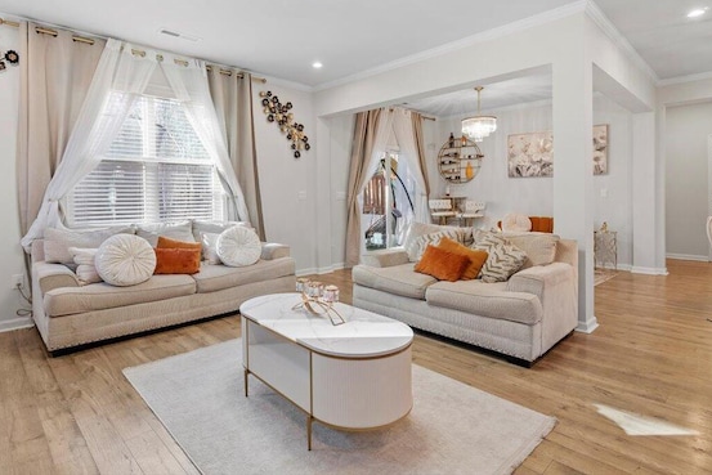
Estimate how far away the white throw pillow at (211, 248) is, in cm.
418.4
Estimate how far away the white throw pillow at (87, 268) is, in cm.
330.1
